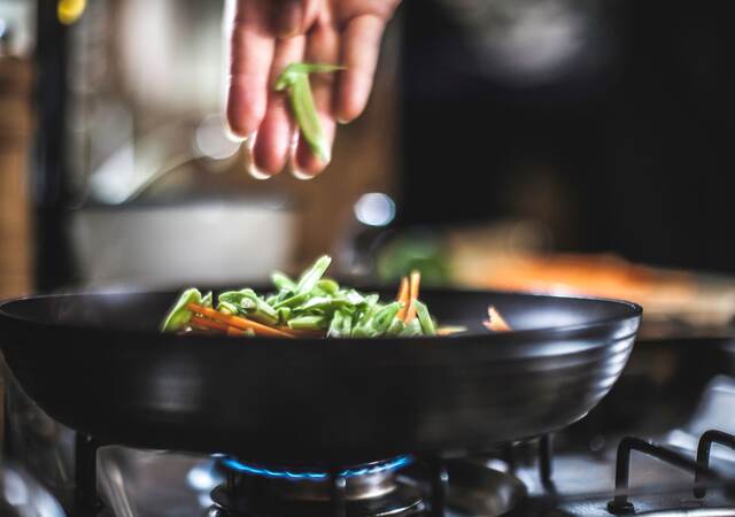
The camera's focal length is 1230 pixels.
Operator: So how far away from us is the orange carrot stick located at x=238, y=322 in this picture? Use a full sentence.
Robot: The distance between the lens and the orange carrot stick located at x=238, y=322 is 515 mm.
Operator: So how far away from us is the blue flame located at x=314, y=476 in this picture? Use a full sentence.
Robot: The distance between the lens and the blue flame located at x=314, y=476 is 510 mm.
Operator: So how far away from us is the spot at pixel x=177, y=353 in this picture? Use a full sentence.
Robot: The distance between the lens and the spot at pixel x=177, y=353 is 427 mm.
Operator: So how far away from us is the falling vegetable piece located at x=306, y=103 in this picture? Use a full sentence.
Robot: The distance between the lens and the falling vegetable piece located at x=306, y=103 is 562 mm.
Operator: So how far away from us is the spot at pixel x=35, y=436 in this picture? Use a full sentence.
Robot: The distance between the lens and the spot at pixel x=35, y=436 is 582 mm.
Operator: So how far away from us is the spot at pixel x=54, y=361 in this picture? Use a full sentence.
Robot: The distance between the lens and the spot at pixel x=54, y=361 is 446 mm.
